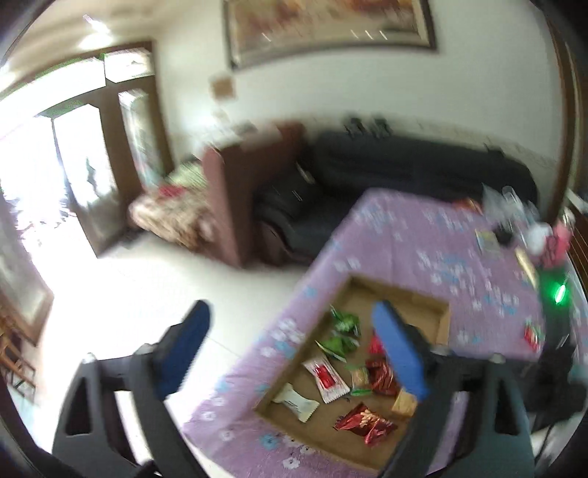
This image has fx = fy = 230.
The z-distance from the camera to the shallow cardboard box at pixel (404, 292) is 0.36 m.
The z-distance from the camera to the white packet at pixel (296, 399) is 0.24 m.
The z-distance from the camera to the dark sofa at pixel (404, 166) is 1.33 m.
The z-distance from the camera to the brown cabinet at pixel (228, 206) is 1.29 m.
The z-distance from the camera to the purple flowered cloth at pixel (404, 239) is 0.53 m.
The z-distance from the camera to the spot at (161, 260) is 1.84 m.
